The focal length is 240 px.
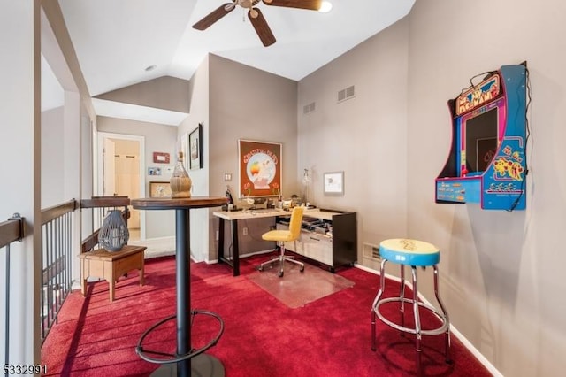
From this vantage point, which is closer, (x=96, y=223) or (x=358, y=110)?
(x=358, y=110)

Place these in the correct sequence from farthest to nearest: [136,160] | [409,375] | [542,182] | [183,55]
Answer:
[136,160] > [183,55] > [409,375] > [542,182]

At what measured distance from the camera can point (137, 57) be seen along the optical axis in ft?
10.3

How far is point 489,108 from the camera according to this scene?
1.45 metres

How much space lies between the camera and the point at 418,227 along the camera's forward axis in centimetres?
254

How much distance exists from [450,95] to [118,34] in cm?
325

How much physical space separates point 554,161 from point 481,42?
100 cm

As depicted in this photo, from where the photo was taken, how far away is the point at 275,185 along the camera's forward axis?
4.30 meters

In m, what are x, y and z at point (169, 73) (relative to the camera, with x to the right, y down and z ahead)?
(-2.01, -2.03, 4.23)

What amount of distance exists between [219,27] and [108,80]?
1.82 m

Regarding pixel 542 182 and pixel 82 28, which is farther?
pixel 82 28

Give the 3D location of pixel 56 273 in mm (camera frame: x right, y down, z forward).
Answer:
(-2128, 792, 2242)

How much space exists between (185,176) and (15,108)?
879 mm

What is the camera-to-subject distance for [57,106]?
3.74 meters

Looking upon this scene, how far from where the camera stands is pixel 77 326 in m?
2.07

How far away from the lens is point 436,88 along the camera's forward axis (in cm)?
220

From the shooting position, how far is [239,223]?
3.89 meters

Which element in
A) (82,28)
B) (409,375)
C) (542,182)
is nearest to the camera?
(542,182)

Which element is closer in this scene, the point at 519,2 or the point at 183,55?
the point at 519,2

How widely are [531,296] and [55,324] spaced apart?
3.46 meters

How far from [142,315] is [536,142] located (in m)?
3.16

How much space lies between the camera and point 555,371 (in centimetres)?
114

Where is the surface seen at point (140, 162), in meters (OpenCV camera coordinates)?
(-2.94, -0.54, 4.92)
